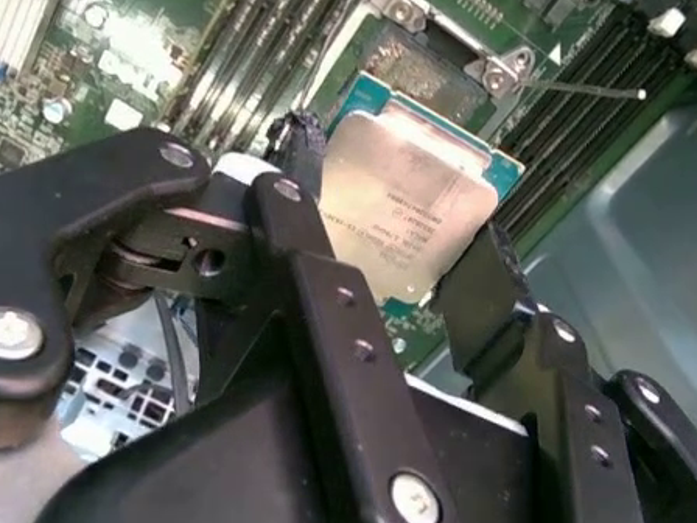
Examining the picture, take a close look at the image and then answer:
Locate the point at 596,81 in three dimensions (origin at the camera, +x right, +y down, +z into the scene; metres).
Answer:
(0.100, -0.073, 0.246)

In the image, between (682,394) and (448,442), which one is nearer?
(448,442)

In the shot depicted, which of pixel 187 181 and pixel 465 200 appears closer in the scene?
pixel 187 181

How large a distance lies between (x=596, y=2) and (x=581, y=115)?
0.147ft

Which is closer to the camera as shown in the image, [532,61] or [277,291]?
[277,291]

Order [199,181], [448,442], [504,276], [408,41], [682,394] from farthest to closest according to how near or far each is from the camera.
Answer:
[408,41], [682,394], [504,276], [199,181], [448,442]

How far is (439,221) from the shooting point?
15.1 centimetres

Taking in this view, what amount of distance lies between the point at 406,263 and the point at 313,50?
0.409ft

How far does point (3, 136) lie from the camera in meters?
0.27

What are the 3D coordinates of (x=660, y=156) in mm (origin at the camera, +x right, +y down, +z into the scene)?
(129, -44, 253)

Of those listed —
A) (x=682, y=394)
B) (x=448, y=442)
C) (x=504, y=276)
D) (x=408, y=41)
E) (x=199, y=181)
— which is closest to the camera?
(x=448, y=442)

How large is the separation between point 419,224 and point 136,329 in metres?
0.24

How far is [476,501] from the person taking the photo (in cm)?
7.8

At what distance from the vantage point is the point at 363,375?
0.249 feet

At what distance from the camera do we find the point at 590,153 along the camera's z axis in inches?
10.31

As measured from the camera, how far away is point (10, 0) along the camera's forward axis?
0.23m

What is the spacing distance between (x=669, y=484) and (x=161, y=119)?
228mm

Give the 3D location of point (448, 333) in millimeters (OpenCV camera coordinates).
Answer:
(24, 17, 149)

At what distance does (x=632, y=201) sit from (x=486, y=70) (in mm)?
81

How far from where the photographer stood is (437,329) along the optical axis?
31.7 cm

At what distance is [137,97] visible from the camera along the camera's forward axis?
25.8cm

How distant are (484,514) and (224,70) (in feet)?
0.70

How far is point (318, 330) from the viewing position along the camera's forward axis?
7.9 cm
